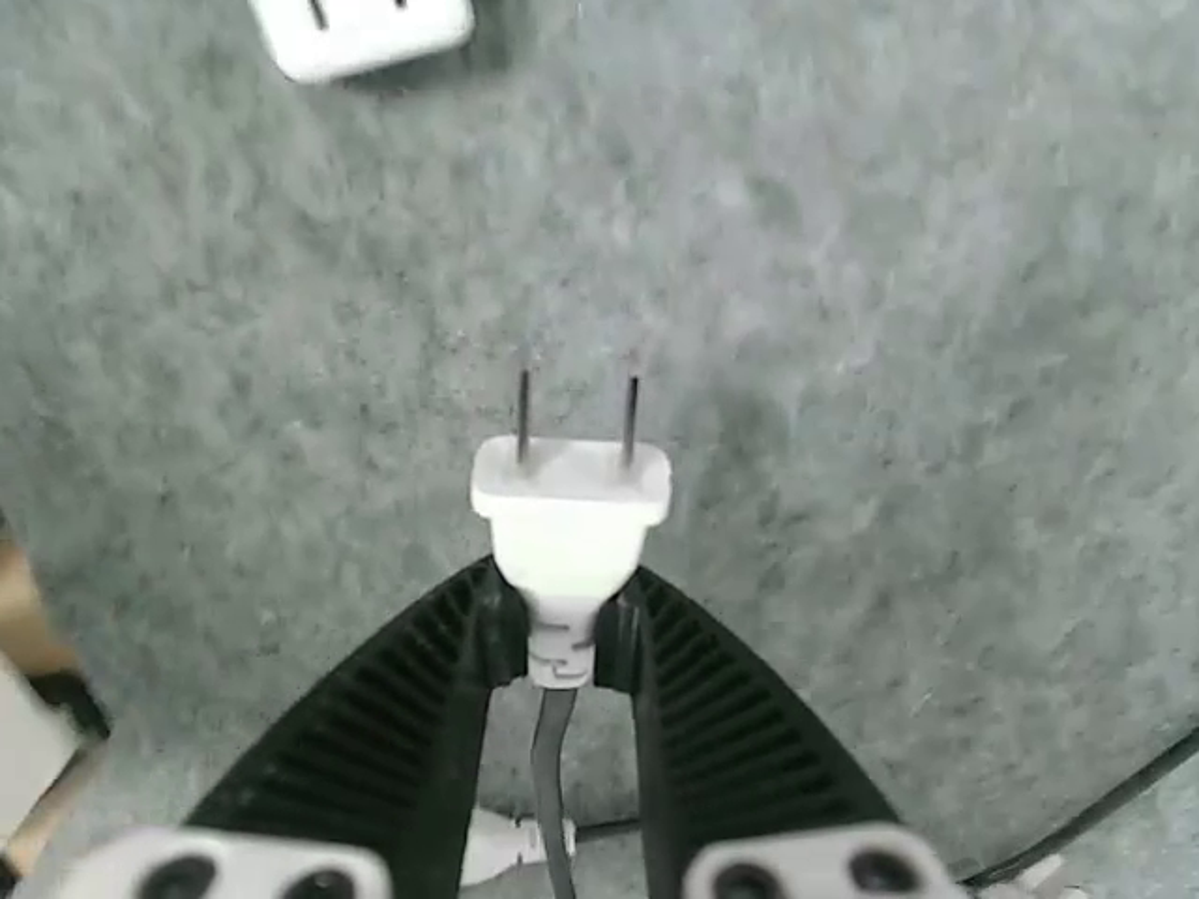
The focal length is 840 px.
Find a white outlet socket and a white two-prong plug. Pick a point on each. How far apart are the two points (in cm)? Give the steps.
White outlet socket: pixel (364, 29), depth ≈ 12.6 cm
White two-prong plug: pixel (566, 502), depth ≈ 11.1 cm
Gap across the image ≈ 7.6 cm
Depth gap = 12.6 − 11.1 = 1.5 cm
Total distance = √(gap across the image² + depth gap²) = √(7.6² + 1.5²) = 7.7 cm
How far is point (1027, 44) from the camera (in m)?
0.150
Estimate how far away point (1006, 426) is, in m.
0.182
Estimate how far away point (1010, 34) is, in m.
0.149
